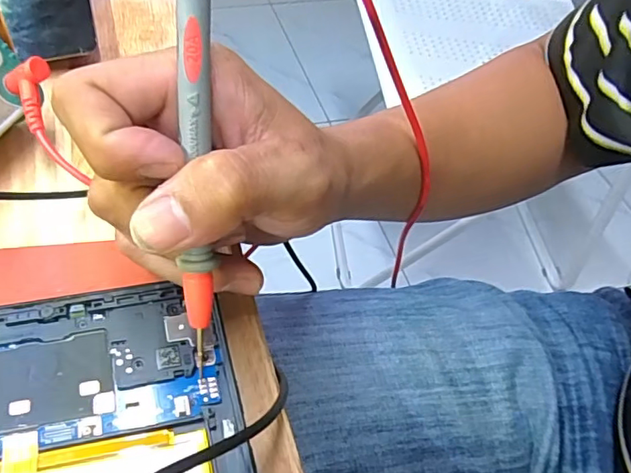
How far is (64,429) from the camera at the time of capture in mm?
163

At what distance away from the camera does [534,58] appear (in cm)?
36.0

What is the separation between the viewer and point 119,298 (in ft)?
0.627

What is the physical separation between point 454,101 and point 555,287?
102.4 cm

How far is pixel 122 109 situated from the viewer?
0.150 meters

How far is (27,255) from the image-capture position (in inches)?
8.05

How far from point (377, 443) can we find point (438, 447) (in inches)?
1.39

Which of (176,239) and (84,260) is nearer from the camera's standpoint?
(176,239)

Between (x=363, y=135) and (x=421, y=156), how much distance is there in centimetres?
3.5

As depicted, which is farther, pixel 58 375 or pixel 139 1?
pixel 139 1

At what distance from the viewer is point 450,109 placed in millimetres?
305

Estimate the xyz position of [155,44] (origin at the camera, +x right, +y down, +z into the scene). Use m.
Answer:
(-0.101, -0.121, 0.324)

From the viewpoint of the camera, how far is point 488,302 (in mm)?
354

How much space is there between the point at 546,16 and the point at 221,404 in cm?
105.4

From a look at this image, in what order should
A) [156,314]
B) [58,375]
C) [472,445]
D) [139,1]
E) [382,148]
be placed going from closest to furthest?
[58,375]
[156,314]
[382,148]
[472,445]
[139,1]

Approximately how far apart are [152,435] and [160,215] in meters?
0.073

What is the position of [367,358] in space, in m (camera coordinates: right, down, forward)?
(0.025, 0.064, 0.292)

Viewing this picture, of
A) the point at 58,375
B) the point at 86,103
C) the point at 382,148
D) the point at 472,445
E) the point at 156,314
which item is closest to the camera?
the point at 86,103

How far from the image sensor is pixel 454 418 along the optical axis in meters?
0.300

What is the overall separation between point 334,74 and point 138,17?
1.623m

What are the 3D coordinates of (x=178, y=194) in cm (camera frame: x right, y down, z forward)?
(-4.0, -1.2, 14.9)

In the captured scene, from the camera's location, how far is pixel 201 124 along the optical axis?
0.156 m

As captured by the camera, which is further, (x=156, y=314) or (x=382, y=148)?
(x=382, y=148)
